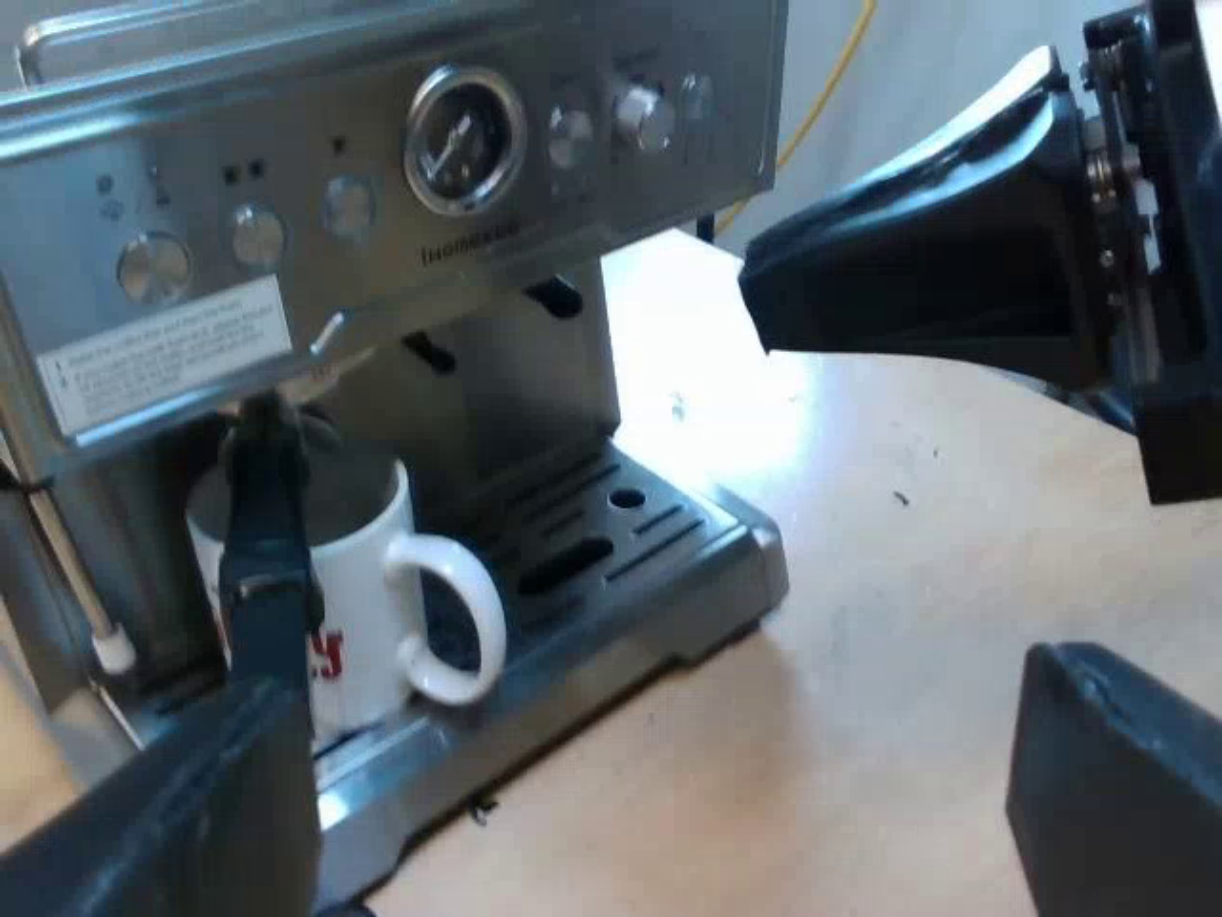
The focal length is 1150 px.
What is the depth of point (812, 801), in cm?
50.6
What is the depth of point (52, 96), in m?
0.276
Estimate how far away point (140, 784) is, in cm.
9.2
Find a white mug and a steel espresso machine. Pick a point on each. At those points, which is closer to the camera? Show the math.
White mug: pixel (371, 654), depth ≈ 44.4 cm
Steel espresso machine: pixel (350, 205), depth ≈ 34.2 cm
Comparison: 34.2 < 44.4
Closer to the camera: steel espresso machine
